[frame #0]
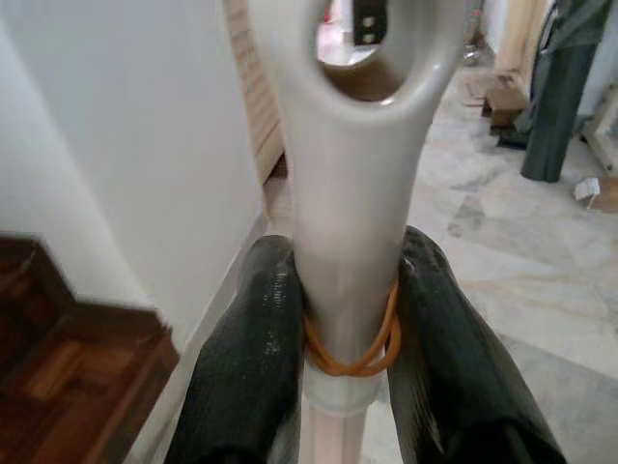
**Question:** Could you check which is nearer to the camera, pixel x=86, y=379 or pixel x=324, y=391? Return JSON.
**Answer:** {"estimate": "pixel x=324, y=391"}

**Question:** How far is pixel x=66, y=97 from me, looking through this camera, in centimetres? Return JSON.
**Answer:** {"estimate_cm": 52.1}

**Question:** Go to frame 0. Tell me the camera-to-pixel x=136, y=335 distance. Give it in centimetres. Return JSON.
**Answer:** {"estimate_cm": 80.3}

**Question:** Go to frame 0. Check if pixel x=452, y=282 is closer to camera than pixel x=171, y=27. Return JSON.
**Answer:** {"estimate": true}

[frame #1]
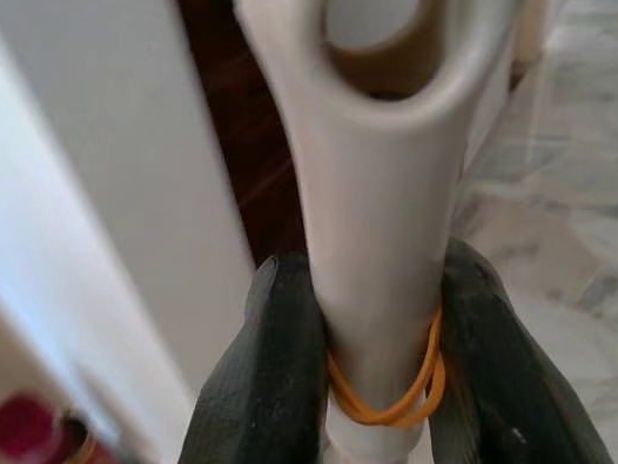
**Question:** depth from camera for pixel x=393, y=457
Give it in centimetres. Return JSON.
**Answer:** {"estimate_cm": 10.6}

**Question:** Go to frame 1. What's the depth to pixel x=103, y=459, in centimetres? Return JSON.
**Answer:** {"estimate_cm": 77.3}

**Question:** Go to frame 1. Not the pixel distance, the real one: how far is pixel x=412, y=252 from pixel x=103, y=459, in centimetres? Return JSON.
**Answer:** {"estimate_cm": 86.5}

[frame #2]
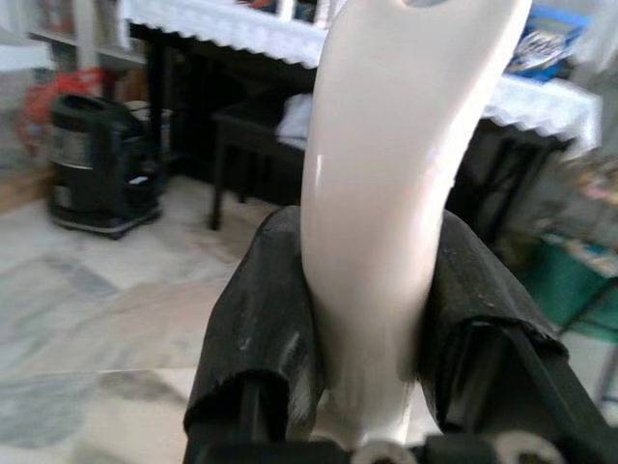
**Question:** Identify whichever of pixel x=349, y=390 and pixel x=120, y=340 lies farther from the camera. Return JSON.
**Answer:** {"estimate": "pixel x=120, y=340"}

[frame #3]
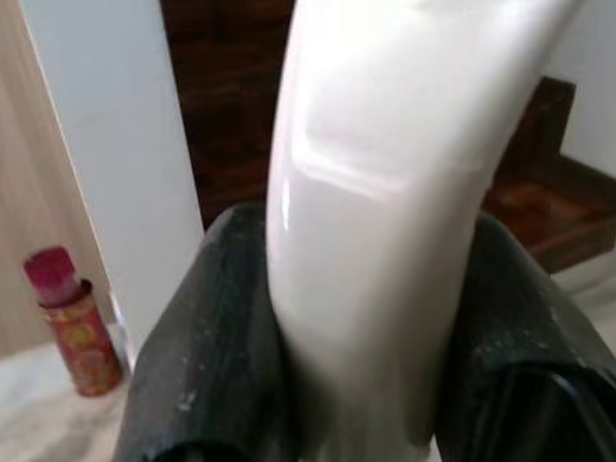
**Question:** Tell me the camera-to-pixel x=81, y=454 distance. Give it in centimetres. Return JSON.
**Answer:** {"estimate_cm": 101.2}

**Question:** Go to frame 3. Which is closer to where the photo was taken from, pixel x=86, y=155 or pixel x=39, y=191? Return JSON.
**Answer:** {"estimate": "pixel x=86, y=155"}

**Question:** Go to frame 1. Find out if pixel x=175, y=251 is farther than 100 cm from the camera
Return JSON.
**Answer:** {"estimate": false}

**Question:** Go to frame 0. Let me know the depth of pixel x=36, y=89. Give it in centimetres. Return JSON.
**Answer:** {"estimate_cm": 48.7}

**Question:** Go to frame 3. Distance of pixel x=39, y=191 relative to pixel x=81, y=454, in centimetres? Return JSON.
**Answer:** {"estimate_cm": 51.1}

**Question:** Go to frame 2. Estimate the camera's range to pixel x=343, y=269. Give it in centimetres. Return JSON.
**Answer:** {"estimate_cm": 6.0}

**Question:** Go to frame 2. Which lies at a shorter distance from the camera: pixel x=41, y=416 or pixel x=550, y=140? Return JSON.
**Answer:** {"estimate": "pixel x=41, y=416"}

